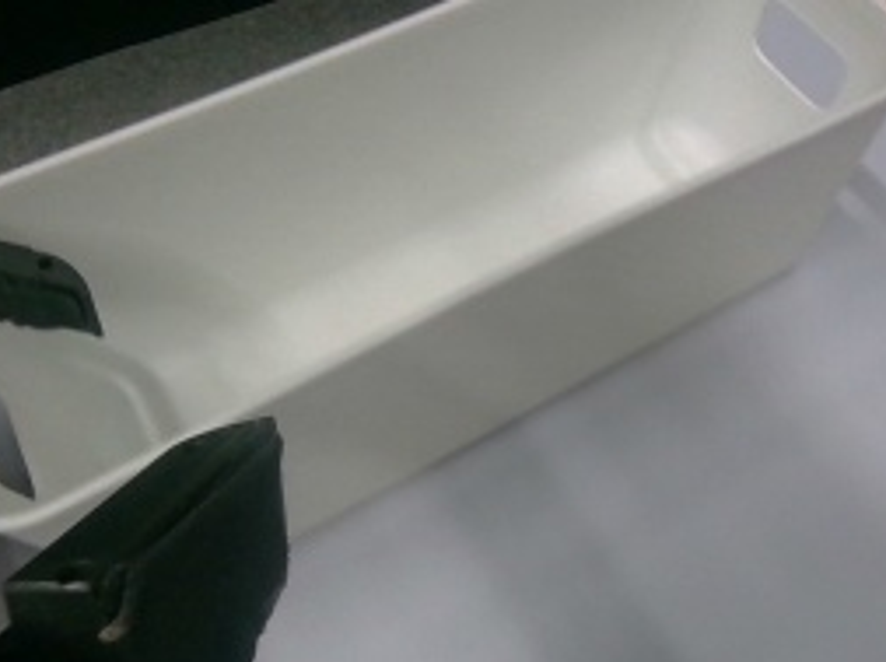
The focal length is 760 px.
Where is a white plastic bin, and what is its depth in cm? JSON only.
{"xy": [397, 236], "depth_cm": 29.1}
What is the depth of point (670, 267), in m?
0.226
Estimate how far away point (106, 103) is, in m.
1.214
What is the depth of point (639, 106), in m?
0.308
